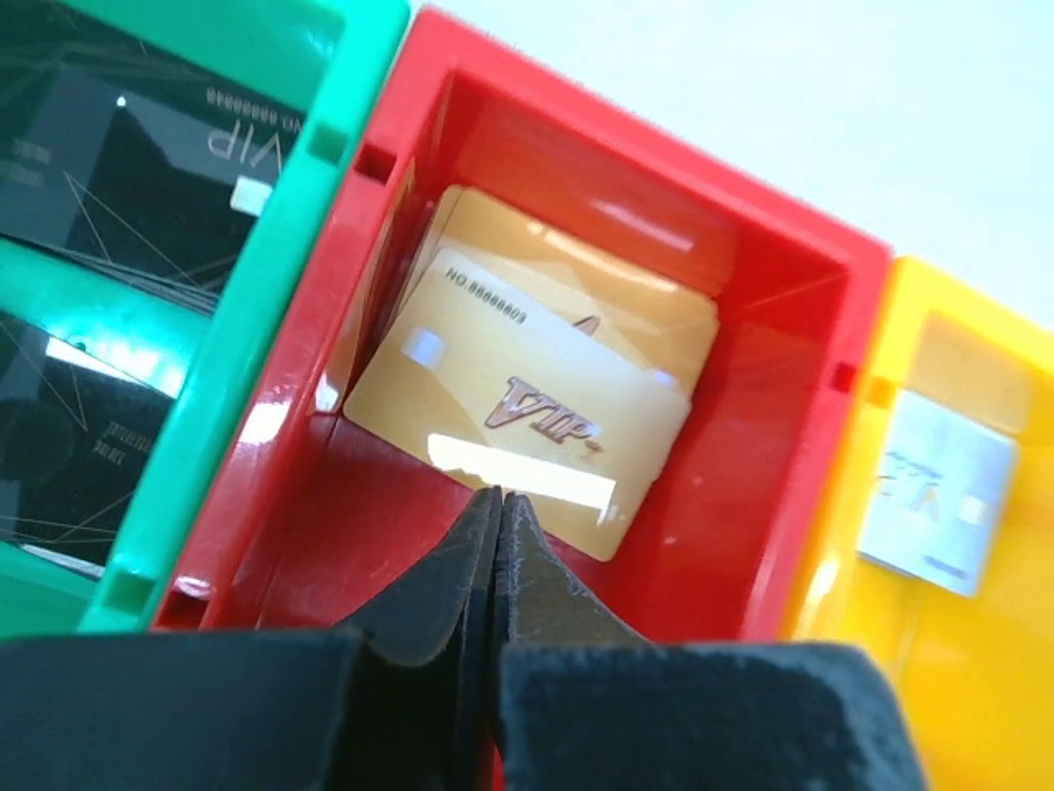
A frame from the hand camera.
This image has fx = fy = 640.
Please work out how wide the tan card at (481, 383) is. Use centimetres. A rough figure will do.
Answer:
5
What's the depth to the dark card at (140, 160) (centimetres)? A rough figure will do.
Answer:
16
Could you estimate how far the tan card at (481, 383) is from the camera (centimetres)? A rough figure will do.
Answer:
18
Give the true size of the tan card at (481, 383) along its longest axis. Use centimetres. A rough figure will do.
Answer:
9
